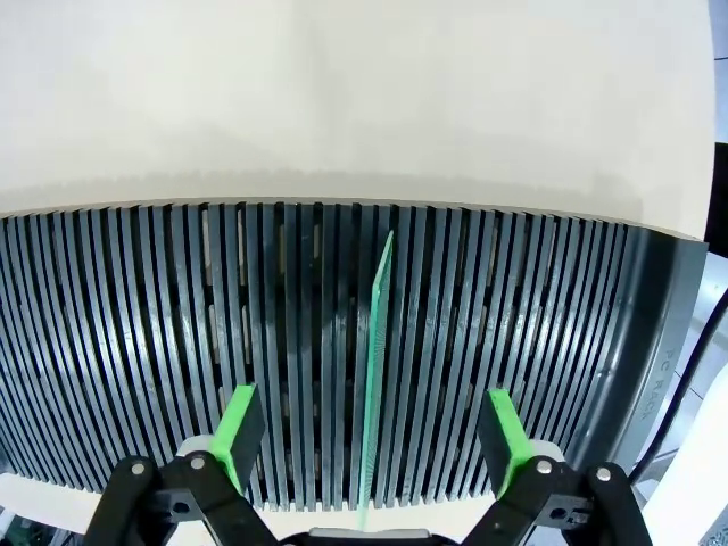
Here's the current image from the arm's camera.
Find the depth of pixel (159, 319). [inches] 6.6 in
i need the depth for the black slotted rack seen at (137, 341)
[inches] 6.7 in
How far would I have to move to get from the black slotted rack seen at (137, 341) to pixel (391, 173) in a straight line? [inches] 5.6 in
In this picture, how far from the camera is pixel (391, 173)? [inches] 7.2 in
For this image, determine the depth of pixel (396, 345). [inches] 7.3 in
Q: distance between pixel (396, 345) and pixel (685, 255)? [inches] 6.3 in
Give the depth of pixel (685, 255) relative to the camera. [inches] 6.5 in
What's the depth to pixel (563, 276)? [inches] 7.3 in
